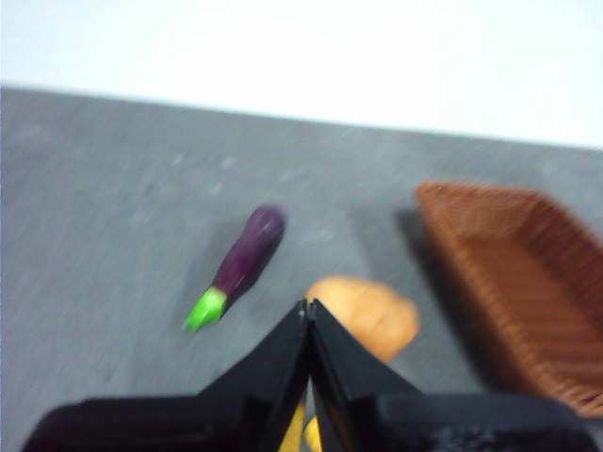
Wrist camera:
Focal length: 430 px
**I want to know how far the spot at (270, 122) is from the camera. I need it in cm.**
About 73.5 cm.

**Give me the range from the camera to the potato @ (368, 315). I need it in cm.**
The potato @ (368, 315) sits about 32.1 cm away.

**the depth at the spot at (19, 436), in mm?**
Estimated at 257 mm.

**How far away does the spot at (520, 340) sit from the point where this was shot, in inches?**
About 12.7 in from the camera.

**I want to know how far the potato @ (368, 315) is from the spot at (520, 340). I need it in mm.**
The distance is about 115 mm.

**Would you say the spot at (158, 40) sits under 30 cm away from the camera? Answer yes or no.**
No.

